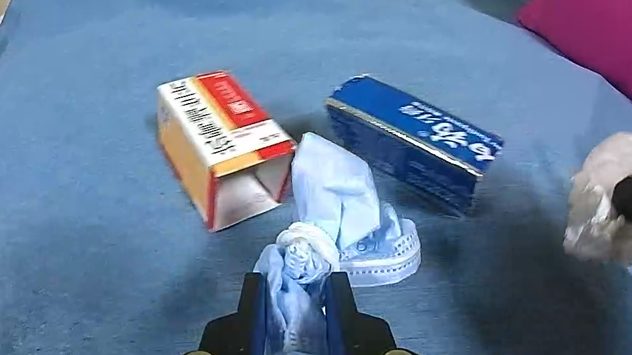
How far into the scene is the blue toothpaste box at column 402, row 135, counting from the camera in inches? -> The depth is 7.5 inches.
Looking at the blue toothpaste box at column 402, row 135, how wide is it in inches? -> About 1.8 inches, judging by the image.
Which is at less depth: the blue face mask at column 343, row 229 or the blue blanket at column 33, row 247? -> The blue face mask is nearer.
